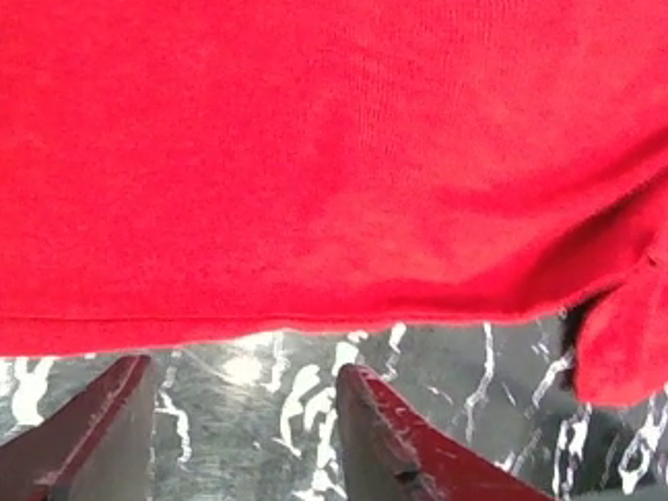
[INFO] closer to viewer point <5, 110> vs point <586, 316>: Point <5, 110>
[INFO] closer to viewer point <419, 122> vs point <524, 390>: Point <419, 122>
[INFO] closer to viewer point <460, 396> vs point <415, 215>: Point <415, 215>
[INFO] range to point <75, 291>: 24.6 cm
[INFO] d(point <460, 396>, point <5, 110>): 23.6 cm
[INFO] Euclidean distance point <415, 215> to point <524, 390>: 13.0 cm
